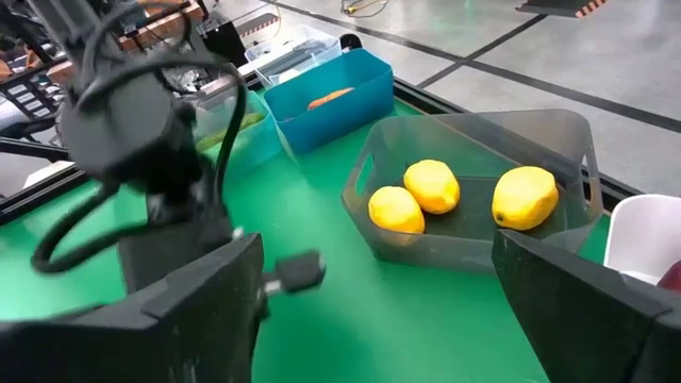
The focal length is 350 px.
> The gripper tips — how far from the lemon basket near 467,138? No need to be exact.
31 cm, roughly.
